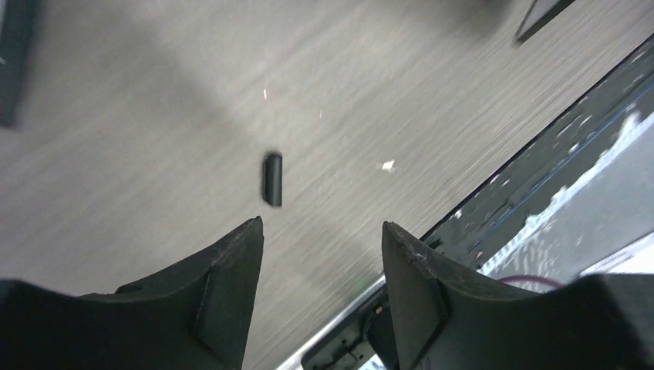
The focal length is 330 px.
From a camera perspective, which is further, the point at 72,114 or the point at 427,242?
the point at 427,242

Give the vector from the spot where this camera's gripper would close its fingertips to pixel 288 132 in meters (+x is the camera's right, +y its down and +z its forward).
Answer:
(-0.027, -0.059, 0.102)

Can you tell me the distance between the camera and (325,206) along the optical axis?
0.291 meters

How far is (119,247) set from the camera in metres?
0.234

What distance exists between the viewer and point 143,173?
0.728ft

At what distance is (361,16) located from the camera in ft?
0.786

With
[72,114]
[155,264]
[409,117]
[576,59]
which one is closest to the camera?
[72,114]

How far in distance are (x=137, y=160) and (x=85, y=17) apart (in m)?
0.085

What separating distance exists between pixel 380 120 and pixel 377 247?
12.9 centimetres

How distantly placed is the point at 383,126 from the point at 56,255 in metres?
0.256

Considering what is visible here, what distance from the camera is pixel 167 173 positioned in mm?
228

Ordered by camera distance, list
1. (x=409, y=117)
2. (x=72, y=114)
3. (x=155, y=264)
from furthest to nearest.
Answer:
(x=409, y=117) → (x=155, y=264) → (x=72, y=114)

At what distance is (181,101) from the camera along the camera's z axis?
0.214 metres

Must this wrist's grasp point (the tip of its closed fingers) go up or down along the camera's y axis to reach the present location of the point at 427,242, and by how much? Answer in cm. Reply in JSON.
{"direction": "down", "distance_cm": 4.2}

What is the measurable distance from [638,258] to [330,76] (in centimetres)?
65.4

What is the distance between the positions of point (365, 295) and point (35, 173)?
29.5 cm

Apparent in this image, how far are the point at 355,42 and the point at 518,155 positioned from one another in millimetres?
240

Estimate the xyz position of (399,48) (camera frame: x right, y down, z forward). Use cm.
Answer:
(5.7, -10.9, 26.1)

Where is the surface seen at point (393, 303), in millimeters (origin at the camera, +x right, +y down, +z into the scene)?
(25, 43, 123)

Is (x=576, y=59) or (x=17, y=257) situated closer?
(x=17, y=257)

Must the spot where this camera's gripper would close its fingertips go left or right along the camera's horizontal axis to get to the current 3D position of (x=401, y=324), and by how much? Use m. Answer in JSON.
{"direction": "right", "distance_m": 0.027}

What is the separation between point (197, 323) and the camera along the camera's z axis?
7.5cm

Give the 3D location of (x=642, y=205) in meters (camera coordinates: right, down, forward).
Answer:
(0.507, 0.029, 0.528)

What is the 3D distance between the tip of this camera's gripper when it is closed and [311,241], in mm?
153

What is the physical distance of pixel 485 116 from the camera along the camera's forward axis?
1.068 feet

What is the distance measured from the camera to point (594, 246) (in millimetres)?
515
